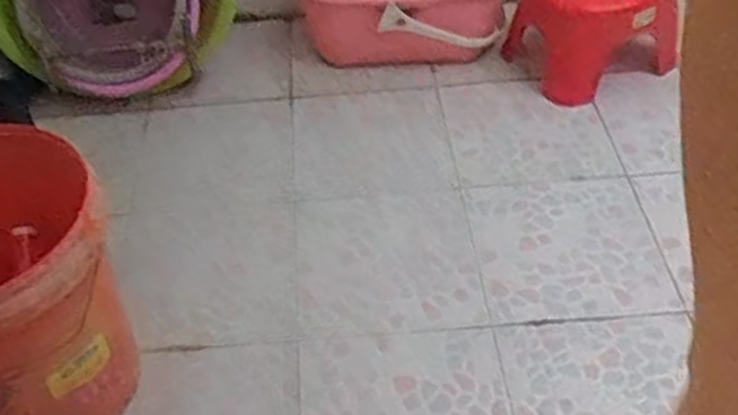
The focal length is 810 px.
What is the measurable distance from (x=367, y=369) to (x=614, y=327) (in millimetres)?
379

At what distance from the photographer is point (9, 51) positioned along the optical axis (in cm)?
137.2

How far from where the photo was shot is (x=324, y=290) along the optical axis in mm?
1332

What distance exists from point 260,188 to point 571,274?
559mm

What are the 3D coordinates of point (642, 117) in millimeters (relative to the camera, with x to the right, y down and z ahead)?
(516, -170, 1563)

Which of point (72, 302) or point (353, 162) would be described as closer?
point (72, 302)

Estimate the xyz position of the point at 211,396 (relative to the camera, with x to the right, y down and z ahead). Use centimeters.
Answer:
(-22.7, 27.2, 116.8)

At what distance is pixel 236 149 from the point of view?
5.035 ft

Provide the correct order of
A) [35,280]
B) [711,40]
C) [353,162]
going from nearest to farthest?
[711,40] < [35,280] < [353,162]

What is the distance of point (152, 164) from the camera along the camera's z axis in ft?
4.821

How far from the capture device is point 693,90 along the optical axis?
0.387 m

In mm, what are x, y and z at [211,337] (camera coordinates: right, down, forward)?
(-241, 199, 1236)

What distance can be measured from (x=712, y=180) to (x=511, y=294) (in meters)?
0.912

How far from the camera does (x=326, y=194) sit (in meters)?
1.490

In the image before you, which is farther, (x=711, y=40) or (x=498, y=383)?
(x=498, y=383)

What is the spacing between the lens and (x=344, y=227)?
1450mm

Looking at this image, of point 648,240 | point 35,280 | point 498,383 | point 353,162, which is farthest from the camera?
point 353,162

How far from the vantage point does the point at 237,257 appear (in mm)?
1356

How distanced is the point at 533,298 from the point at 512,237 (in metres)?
0.124

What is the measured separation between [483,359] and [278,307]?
0.330m

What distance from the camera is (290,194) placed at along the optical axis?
147.4 centimetres

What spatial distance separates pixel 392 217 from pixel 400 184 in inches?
3.10
